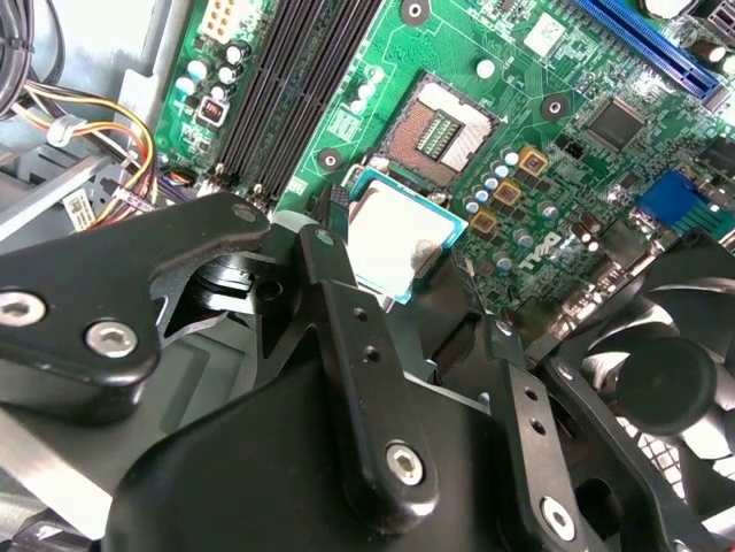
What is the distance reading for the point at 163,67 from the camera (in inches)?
8.21

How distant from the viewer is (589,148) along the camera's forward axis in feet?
0.70

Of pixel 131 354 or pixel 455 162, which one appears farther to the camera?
pixel 455 162

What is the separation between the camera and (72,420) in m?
0.06

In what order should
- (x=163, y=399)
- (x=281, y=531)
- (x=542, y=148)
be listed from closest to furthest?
(x=281, y=531) < (x=542, y=148) < (x=163, y=399)

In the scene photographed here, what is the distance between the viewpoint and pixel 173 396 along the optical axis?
0.854 feet

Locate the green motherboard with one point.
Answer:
[551,173]

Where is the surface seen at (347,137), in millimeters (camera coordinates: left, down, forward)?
(9, -65, 216)

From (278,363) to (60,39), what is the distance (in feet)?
0.67

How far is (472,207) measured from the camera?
224mm

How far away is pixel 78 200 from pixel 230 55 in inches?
3.92

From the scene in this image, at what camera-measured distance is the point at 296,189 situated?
232 mm

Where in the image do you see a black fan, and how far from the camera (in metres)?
(666, 368), 0.162 metres

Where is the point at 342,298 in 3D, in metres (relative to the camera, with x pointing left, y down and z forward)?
(0.005, 0.005, 0.090)

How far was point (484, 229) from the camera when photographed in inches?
9.11

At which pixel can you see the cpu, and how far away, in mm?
(396, 236), 148 mm

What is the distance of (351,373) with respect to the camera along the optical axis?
0.243 feet

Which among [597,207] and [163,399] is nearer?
[597,207]

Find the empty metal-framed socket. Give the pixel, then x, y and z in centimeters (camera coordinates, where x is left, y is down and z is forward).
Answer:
(442, 129), at (-3.6, -6.7, 21.0)

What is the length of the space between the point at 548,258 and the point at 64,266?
0.23 m

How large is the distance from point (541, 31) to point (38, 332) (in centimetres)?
20.3
